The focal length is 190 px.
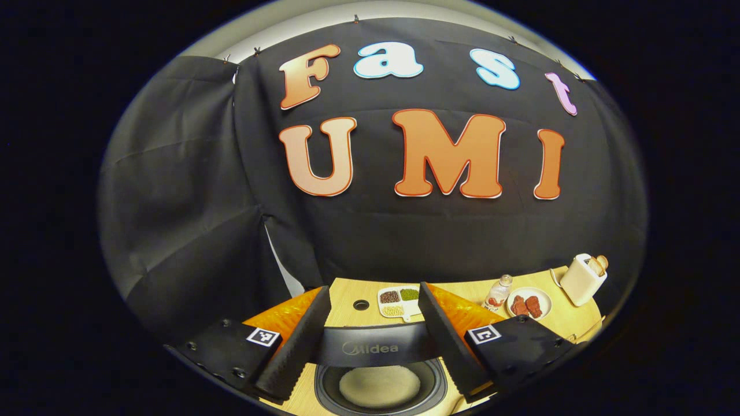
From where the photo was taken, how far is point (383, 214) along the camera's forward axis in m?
0.64

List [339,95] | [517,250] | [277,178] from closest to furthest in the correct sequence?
1. [339,95]
2. [517,250]
3. [277,178]

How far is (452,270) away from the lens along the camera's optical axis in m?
0.66

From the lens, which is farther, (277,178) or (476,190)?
(277,178)

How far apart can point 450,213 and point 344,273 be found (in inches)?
22.18

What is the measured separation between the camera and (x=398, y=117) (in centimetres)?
49.5

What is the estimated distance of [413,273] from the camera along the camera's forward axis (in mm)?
705

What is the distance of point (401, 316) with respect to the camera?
1.585 feet

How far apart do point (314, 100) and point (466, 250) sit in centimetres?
83.7

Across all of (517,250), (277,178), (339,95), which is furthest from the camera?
(277,178)

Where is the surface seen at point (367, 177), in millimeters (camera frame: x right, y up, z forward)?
(-7, 125, 601)

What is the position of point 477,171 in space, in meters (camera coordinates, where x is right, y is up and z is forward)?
(0.340, 0.139, 0.505)

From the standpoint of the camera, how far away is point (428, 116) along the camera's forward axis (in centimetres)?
47.5

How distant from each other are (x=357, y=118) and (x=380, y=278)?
721 mm

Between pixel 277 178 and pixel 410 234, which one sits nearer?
pixel 410 234

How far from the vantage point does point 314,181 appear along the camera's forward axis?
656 mm

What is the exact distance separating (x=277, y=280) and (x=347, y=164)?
30.80 inches

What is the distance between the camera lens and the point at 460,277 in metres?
0.66

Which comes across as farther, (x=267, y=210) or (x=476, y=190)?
(x=267, y=210)

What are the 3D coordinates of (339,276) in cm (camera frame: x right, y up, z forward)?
(-15.6, -37.6, 86.4)

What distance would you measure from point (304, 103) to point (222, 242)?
0.67 meters

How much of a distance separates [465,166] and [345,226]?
0.49 m

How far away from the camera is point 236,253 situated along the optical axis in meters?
0.59
